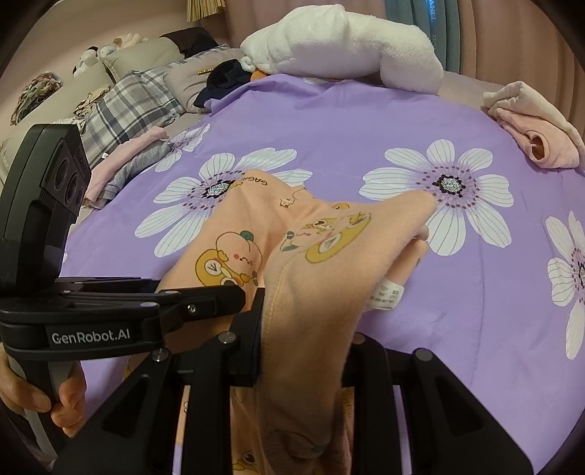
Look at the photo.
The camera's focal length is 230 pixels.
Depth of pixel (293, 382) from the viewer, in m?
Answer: 0.069
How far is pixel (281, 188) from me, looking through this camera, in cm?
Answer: 19.7
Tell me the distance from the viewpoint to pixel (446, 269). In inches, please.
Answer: 7.0
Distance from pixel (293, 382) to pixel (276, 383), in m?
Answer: 0.007
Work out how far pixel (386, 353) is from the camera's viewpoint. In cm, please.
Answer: 6.8
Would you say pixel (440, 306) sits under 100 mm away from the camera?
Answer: no
